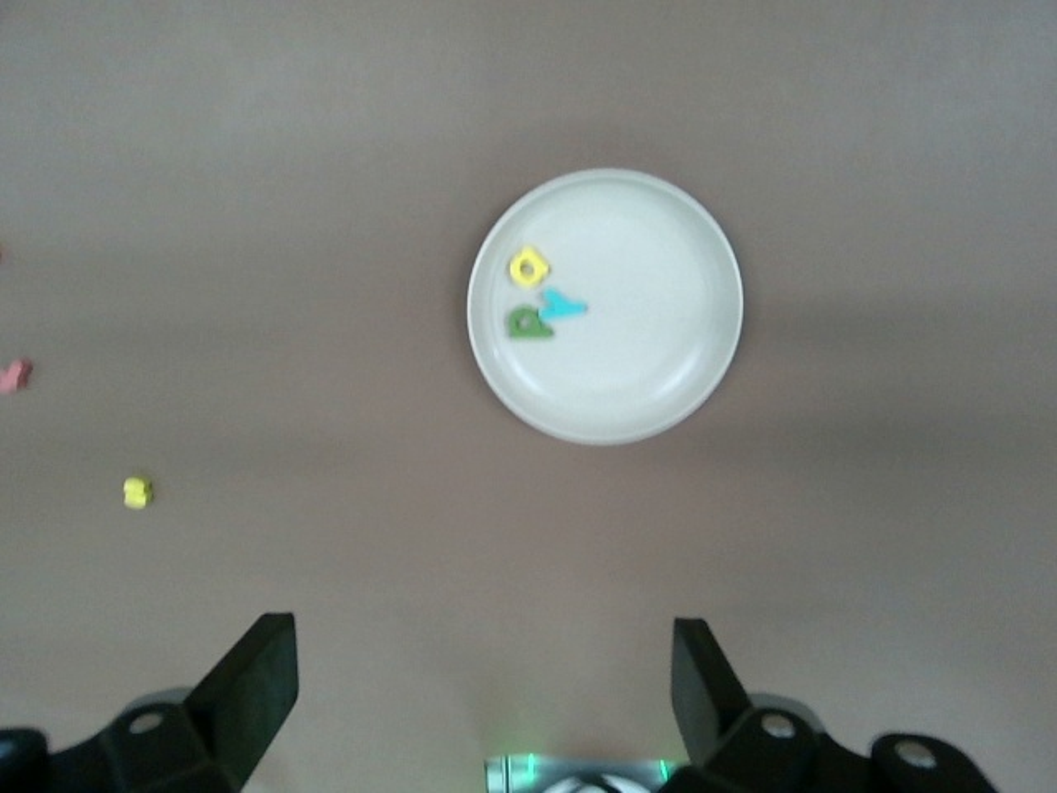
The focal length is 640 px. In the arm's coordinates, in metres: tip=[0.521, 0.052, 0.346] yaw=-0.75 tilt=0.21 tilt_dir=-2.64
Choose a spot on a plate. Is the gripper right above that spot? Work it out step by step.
Plate: pixel (603, 301)
Spot straight below the gripper: (543, 338)
Error right in the picture ≈ 0.046 m
Error up in the picture ≈ 0.028 m
Picture right, in the arm's axes = (cos(yaw), sin(yaw)) = (cos(-0.75), sin(-0.75)) = (0.732, -0.682)
Picture up, in the arm's axes = (-sin(yaw), cos(yaw)) = (0.682, 0.732)
Move = error right * picture right + error up * picture up = 0.046 * (0.732, -0.682) + 0.028 * (0.682, 0.732) = (0.053, -0.011) m
Target = tip + move = (0.521, 0.052) + (0.053, -0.011) = (0.574, 0.041) m
Length of the move = sqrt(0.053^2 + (-0.011)^2) = 0.054 m
Lined up (within 0.02 m)? 0.054 >= 0.02, so no
